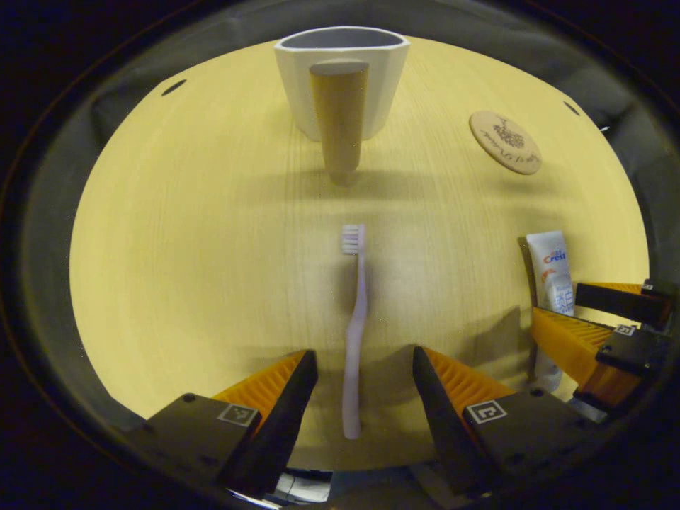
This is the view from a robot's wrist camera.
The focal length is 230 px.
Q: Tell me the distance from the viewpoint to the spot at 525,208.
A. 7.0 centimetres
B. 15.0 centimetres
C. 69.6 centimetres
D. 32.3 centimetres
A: B
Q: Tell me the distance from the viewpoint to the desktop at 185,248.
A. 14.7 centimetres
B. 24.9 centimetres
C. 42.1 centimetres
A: A
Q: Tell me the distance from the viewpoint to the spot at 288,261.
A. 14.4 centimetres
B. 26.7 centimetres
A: A
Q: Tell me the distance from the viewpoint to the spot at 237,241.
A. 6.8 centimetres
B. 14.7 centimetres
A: B
